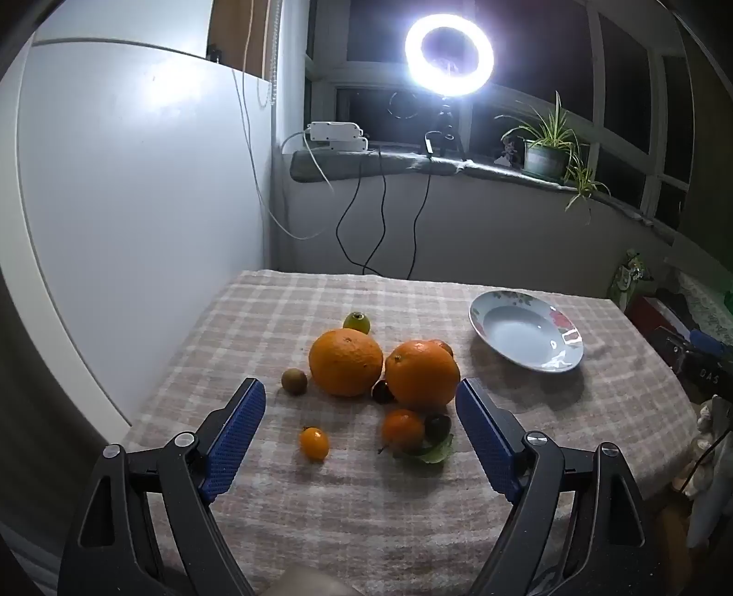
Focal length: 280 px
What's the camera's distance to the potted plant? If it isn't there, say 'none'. 62.6 centimeters.
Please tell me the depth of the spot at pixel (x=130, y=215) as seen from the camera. 22.3 centimeters.
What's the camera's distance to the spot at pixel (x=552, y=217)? 68.3 centimeters.
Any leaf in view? Yes.
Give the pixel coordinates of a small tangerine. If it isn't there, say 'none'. (x=403, y=430)
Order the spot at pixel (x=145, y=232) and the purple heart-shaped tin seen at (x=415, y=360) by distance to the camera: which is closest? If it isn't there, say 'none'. none
